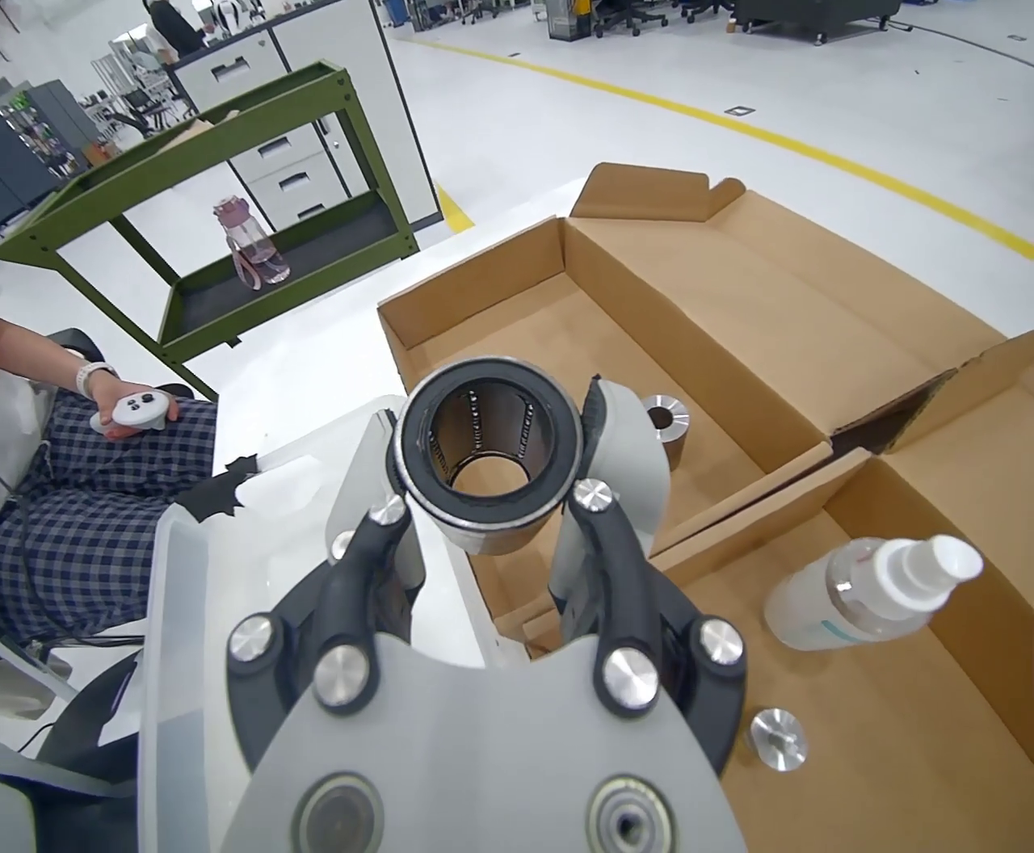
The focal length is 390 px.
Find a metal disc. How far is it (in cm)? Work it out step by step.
Pixel: (776, 737)
Edge pixels: (759, 712), (798, 767)
Size in pixels = sqrt((798 - 759)^2 + (767 - 712)^2) = 67 px
True size ≈ 2.6 cm
Distance = focal length * true size / size in pixels = 390 * 2.6 / 67 = 15.1 cm
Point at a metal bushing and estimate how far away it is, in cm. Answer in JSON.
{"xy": [669, 420], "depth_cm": 26.0}
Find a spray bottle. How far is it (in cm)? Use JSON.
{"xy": [856, 593], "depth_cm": 13.5}
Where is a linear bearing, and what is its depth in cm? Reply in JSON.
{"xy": [490, 476], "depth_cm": 31.1}
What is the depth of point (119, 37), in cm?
395.1
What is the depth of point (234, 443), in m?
0.433
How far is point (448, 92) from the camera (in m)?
3.254
